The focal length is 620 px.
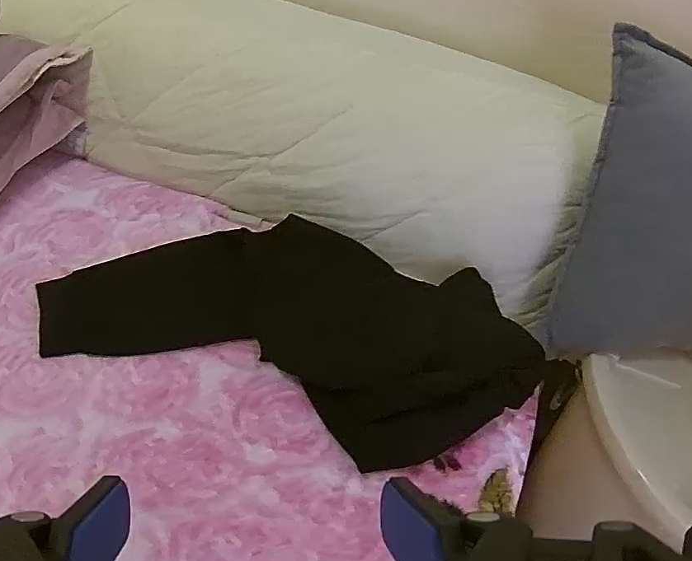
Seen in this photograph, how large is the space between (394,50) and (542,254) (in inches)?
12.86

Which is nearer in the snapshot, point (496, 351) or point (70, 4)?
point (496, 351)

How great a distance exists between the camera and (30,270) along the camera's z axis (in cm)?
71.7

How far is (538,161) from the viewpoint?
0.752 m

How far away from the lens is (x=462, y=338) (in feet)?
2.249

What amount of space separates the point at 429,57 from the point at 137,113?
41.4cm

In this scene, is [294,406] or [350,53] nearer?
[294,406]

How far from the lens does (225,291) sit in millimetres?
736

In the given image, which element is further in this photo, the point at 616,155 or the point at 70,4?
the point at 70,4

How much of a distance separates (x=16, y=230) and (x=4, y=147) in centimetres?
12.5

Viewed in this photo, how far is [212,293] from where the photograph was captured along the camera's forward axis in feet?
2.399

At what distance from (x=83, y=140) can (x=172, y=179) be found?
166mm

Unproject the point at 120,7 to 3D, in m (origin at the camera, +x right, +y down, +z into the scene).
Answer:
(-0.314, -0.412, 0.817)

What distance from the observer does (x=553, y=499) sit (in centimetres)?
84.1

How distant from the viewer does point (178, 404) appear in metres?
0.619

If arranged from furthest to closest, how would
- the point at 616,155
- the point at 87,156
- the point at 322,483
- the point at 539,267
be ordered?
the point at 87,156 → the point at 539,267 → the point at 616,155 → the point at 322,483

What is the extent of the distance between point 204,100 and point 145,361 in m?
0.371

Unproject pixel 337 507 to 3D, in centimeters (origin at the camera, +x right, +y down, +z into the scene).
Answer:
(-0.3, 21.4, 56.4)

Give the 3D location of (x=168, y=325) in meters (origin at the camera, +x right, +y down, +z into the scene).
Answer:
(-0.200, 0.051, 0.690)

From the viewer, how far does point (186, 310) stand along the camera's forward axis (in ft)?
2.328

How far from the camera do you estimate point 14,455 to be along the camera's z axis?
532mm

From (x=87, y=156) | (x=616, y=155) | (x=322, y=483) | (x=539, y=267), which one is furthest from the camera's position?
(x=87, y=156)

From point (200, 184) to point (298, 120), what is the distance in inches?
6.89
